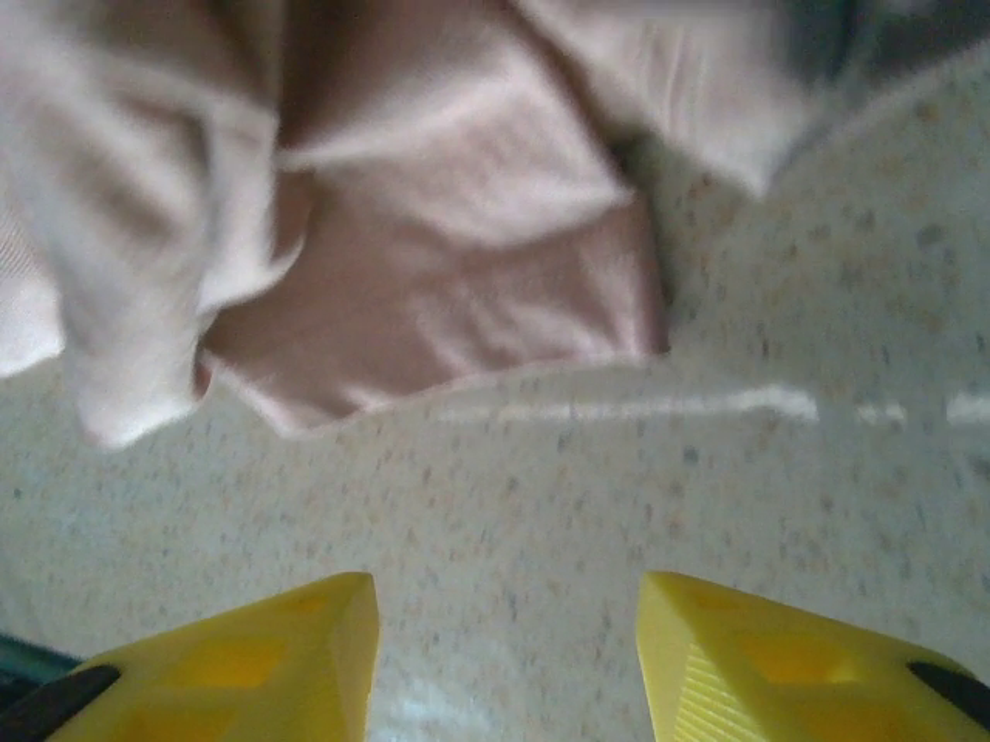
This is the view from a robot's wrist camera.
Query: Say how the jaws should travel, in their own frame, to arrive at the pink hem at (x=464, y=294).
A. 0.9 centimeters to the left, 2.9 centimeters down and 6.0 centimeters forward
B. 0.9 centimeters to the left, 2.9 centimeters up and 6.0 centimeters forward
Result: B. 0.9 centimeters to the left, 2.9 centimeters up and 6.0 centimeters forward
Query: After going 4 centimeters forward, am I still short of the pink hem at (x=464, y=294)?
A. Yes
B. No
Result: A. Yes
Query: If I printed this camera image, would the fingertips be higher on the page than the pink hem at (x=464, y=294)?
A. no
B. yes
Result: A. no
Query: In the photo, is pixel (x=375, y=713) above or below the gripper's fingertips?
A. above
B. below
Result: B. below
